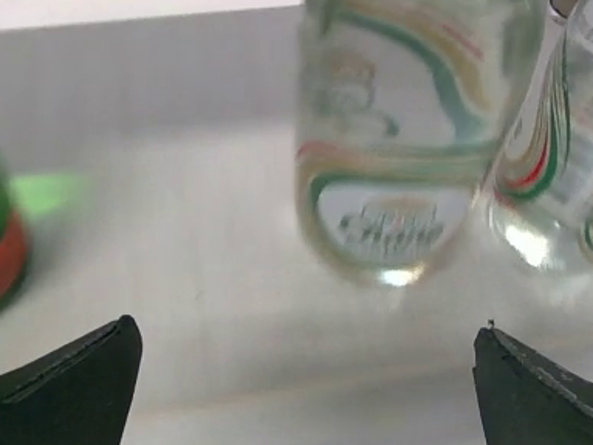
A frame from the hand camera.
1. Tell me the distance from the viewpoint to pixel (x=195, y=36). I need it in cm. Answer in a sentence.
I'd say 30.5cm.
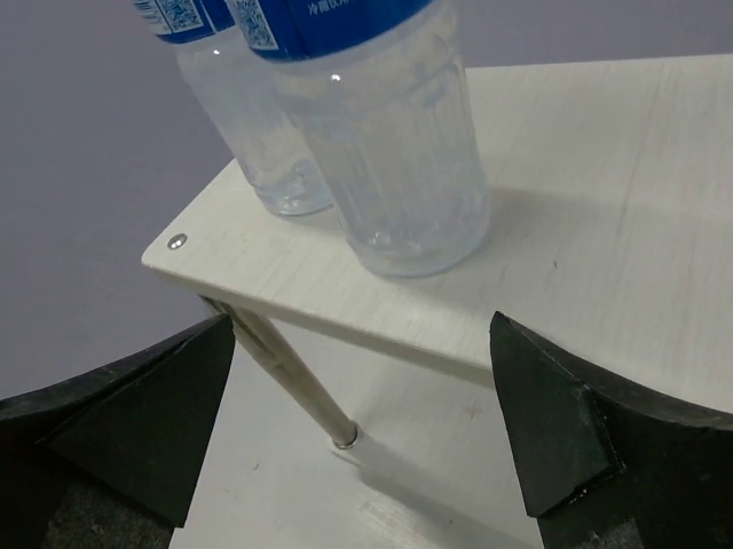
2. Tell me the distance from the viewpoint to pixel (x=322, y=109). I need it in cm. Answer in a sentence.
I'd say 13.5cm.
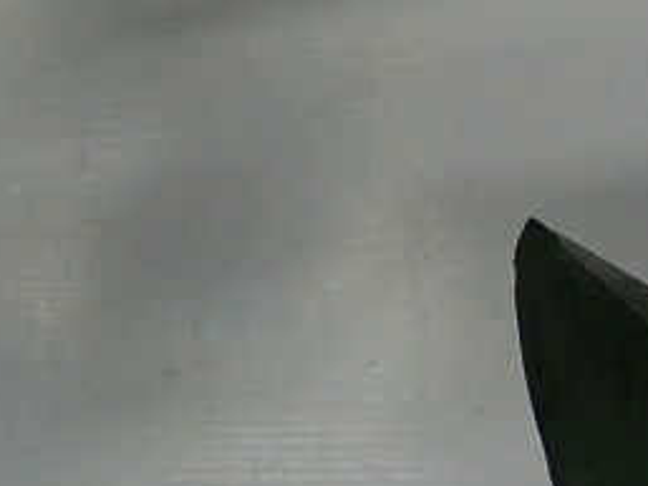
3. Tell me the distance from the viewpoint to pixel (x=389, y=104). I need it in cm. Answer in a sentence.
I'd say 29.2cm.
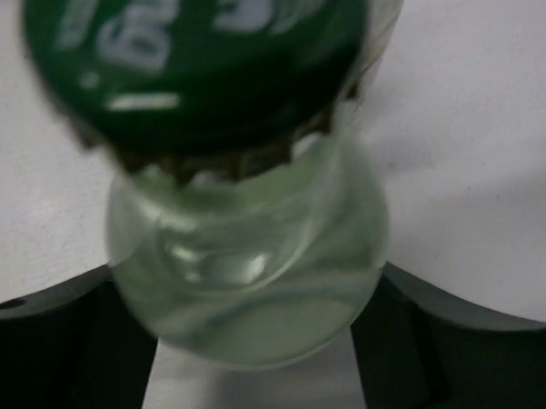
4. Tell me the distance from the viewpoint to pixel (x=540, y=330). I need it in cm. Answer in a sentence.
I'd say 4.1cm.
